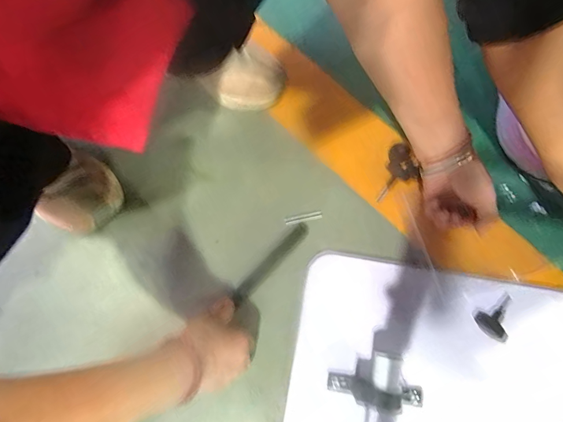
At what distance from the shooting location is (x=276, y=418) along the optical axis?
0.42 meters

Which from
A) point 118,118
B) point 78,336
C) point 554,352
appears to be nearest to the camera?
point 118,118

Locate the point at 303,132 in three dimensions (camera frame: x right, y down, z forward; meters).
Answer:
(0.033, -0.116, 0.530)

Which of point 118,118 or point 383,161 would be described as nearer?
point 118,118

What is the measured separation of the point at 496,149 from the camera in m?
0.48

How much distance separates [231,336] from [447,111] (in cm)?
31.7

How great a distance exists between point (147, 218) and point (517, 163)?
0.52 m

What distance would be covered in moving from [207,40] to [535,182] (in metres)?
0.53

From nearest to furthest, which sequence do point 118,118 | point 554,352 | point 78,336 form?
point 118,118 → point 554,352 → point 78,336

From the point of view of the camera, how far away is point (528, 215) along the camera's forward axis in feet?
1.51

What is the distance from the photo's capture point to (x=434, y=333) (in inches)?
16.58

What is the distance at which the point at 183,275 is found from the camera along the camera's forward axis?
0.48 meters

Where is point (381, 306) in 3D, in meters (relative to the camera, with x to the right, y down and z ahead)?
(0.125, 0.120, 0.439)

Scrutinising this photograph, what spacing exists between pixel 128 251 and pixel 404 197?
38.2cm

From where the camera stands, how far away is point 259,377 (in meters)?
0.43

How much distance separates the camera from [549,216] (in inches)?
17.81

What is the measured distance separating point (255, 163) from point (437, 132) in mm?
251

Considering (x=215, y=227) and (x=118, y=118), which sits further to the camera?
(x=215, y=227)

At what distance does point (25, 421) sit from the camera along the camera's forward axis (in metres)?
0.21

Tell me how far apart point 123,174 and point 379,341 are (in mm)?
411

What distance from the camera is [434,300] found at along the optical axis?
43.0 centimetres

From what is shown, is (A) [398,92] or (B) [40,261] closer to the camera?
(A) [398,92]

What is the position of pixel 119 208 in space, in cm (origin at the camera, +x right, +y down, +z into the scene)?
(-22.3, -0.3, 50.7)
